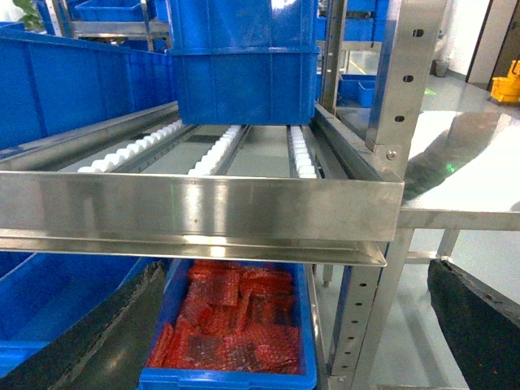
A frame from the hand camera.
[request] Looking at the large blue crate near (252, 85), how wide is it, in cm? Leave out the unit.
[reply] 16.3
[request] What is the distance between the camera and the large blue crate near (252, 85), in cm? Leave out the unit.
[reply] 75.3
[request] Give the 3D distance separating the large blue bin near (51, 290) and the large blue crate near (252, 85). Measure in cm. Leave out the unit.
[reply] 84.8
